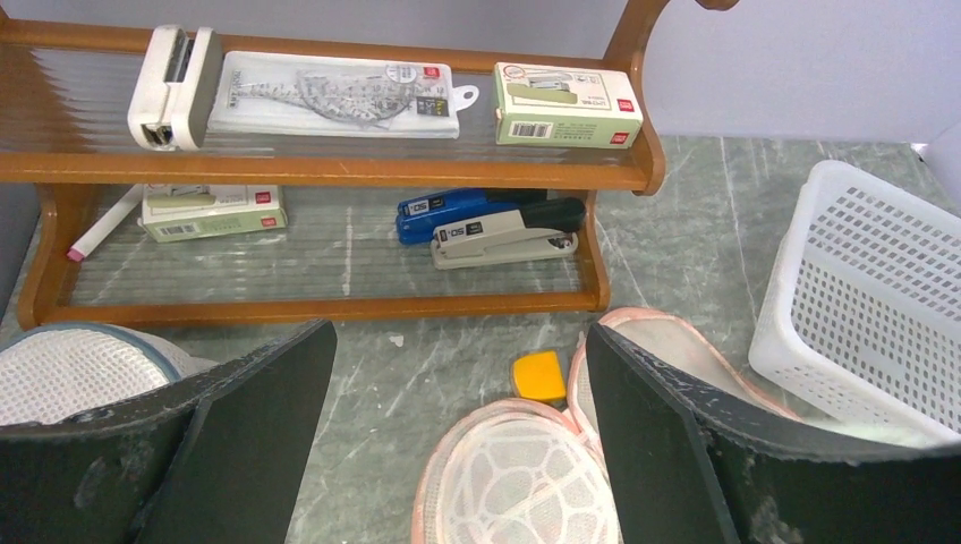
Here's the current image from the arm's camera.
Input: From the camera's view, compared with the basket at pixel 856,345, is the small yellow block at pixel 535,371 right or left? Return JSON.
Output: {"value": "left"}
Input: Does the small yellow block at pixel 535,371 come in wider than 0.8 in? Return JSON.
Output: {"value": true}
